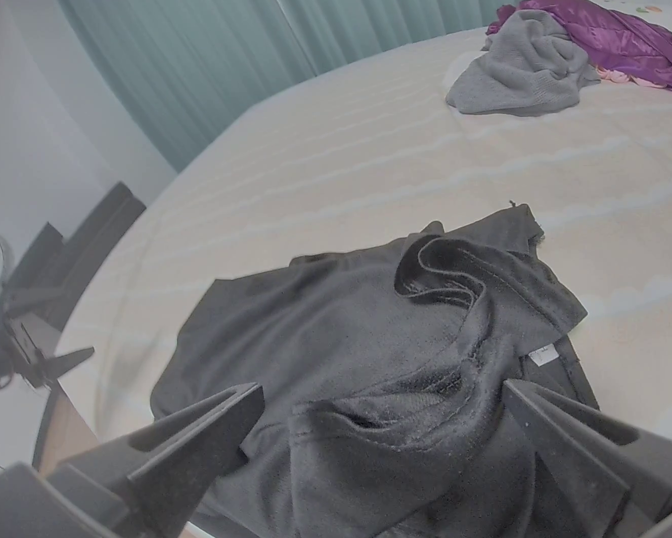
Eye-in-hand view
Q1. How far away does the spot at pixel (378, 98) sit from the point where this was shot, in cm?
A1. About 46.7 cm from the camera.

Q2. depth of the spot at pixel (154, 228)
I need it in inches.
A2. Roughly 23.2 in from the viewpoint.

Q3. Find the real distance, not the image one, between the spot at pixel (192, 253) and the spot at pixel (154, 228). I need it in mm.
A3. My estimate is 318 mm.

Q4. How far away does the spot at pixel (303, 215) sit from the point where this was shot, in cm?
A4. It's 29.9 cm away.

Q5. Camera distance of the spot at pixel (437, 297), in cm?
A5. I'd estimate 14.5 cm.

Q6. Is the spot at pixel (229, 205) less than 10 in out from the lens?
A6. No.

